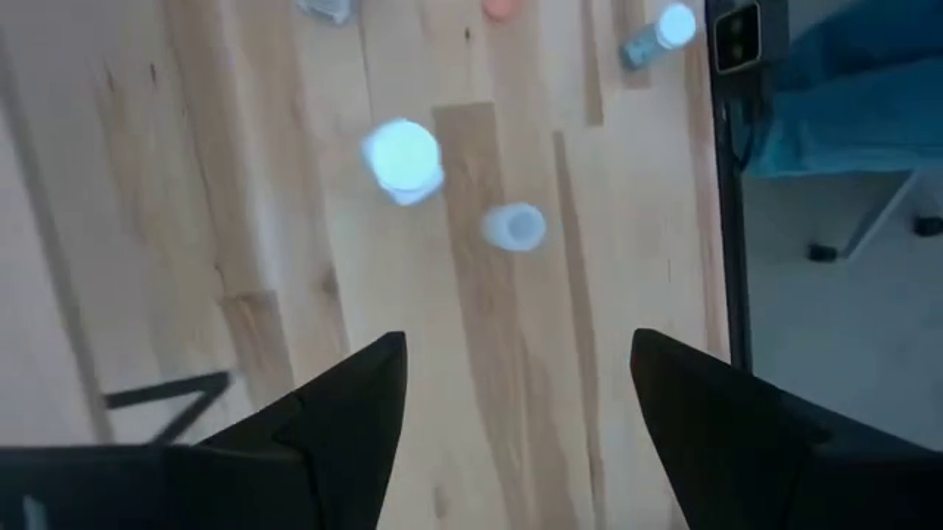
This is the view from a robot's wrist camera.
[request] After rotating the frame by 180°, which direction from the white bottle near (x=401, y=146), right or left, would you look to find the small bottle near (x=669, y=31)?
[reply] left
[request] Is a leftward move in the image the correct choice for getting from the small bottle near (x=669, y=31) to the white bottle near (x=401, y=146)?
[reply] yes
